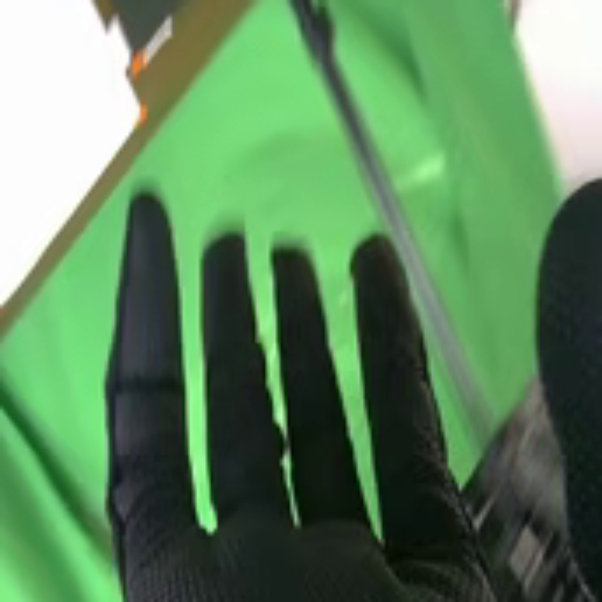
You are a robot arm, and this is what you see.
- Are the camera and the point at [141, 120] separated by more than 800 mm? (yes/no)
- No.
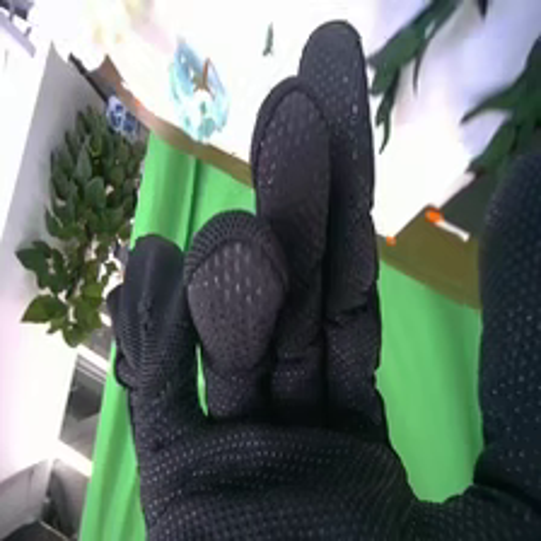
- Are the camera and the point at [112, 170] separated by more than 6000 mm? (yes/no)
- No.
